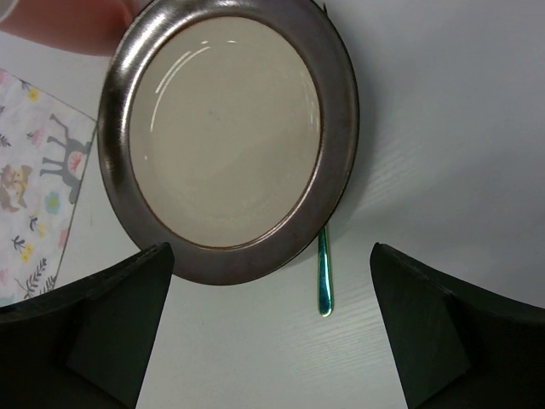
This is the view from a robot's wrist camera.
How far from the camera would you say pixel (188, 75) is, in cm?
Somewhere near 28 centimeters.

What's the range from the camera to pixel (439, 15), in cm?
It's about 20 centimeters away.

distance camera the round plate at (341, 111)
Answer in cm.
About 20 centimeters.

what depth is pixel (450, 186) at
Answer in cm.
It's roughly 20 centimeters from the lens.

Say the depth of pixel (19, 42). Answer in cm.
Depth: 38 centimeters.

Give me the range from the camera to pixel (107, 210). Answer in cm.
Maybe 33 centimeters.

